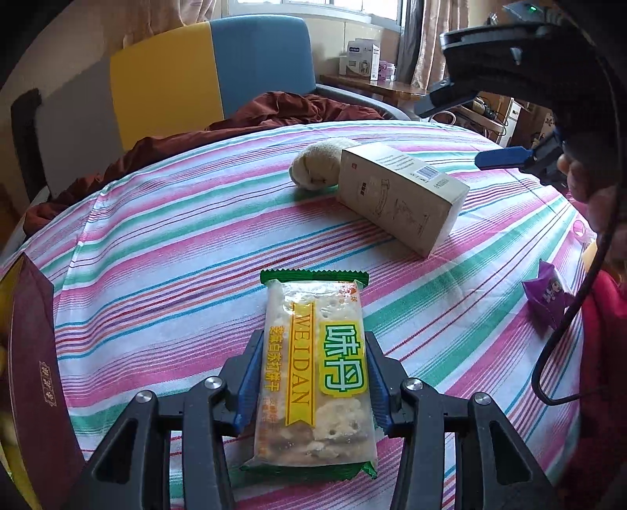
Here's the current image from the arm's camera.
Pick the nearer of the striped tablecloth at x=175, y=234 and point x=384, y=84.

the striped tablecloth at x=175, y=234

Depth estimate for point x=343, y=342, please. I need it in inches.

approximately 4 in

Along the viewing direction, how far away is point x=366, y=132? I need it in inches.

approximately 14 in

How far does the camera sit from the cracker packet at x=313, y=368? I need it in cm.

approximately 9 cm

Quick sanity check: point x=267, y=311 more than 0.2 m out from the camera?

no

